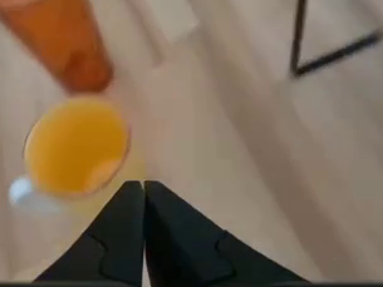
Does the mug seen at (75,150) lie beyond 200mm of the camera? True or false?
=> True.
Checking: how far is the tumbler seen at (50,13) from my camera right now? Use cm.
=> Approximately 31.7cm.
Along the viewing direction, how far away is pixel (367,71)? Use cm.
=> Approximately 40.9cm.
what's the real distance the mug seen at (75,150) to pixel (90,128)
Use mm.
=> Approximately 22mm.
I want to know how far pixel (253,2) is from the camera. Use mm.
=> Approximately 466mm.
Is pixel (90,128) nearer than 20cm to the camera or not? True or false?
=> False.
